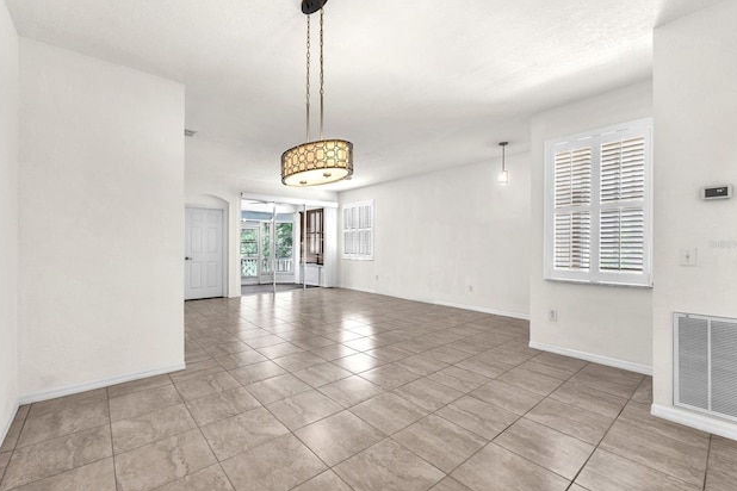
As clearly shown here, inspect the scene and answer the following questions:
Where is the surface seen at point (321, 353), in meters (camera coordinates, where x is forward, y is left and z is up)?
(3.72, 0.53, -1.22)

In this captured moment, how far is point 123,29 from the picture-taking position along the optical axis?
2392 millimetres

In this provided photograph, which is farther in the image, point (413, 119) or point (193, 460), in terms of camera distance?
point (413, 119)

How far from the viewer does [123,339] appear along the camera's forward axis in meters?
2.91

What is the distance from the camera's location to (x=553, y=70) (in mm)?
2959

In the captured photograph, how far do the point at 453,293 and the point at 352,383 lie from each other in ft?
13.3

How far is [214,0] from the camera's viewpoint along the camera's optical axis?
6.86ft

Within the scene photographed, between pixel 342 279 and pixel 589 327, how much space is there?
6.56m

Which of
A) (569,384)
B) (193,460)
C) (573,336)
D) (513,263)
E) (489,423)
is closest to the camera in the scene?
(193,460)

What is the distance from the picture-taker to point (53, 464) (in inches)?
72.5

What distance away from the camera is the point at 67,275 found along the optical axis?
2.66m

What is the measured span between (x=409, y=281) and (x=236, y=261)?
4.01 m

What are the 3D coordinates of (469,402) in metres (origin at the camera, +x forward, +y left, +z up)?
(2.58, -0.79, -1.23)

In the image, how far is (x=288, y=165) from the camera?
7.20 ft

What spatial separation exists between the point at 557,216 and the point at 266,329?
4.06 meters

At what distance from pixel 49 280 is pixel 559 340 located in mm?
4896

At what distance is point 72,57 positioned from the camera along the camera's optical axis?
2.69m

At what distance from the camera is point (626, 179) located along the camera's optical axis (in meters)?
3.22

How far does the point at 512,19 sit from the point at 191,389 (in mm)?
3791

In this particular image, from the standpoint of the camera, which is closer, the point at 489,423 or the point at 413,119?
the point at 489,423

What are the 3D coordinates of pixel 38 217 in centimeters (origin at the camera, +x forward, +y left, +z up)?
(255, 255, 22)

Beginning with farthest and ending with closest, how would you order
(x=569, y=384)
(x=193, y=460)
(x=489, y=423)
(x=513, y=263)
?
(x=513, y=263)
(x=569, y=384)
(x=489, y=423)
(x=193, y=460)

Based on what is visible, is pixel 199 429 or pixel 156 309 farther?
pixel 156 309
